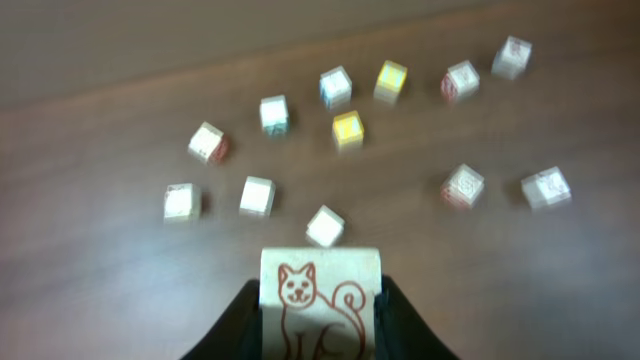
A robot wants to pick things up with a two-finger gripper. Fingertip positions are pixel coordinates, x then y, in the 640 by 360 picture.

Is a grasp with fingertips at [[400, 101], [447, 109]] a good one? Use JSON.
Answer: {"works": false, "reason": "misses"}

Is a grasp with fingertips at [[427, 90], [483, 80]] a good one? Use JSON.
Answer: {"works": true}

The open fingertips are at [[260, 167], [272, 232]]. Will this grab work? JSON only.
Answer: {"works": true}

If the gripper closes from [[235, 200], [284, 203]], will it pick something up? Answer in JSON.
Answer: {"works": true}

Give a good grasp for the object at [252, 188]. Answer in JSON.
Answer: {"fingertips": [[239, 196], [281, 204]]}

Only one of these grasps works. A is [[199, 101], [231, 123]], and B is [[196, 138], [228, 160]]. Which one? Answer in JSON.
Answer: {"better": "B", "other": "misses"}

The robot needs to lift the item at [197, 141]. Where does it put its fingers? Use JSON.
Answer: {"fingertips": [[189, 132], [233, 169]]}

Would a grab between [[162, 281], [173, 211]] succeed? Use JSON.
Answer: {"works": false, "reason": "finger_hits_object"}

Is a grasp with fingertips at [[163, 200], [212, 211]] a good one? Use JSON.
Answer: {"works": true}

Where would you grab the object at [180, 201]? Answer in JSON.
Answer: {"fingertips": [[161, 212], [214, 198]]}

